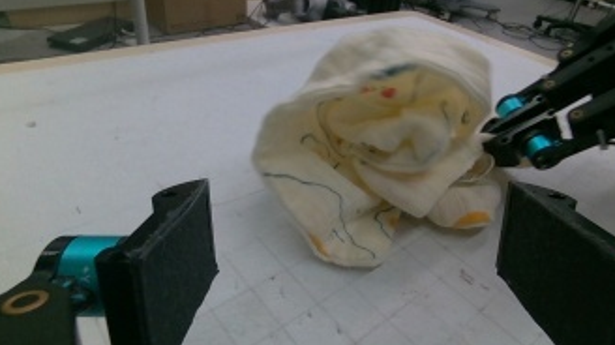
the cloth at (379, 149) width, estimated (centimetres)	11.6
